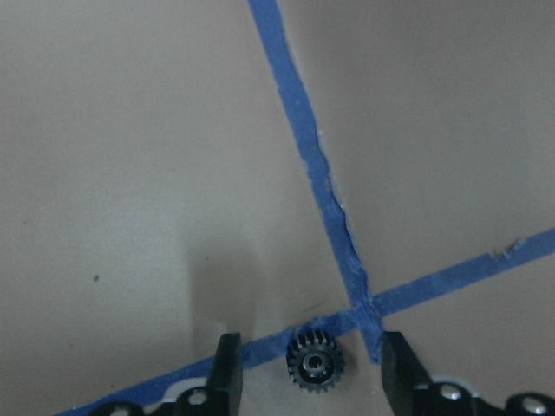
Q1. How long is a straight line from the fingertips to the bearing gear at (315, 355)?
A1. about 6 mm

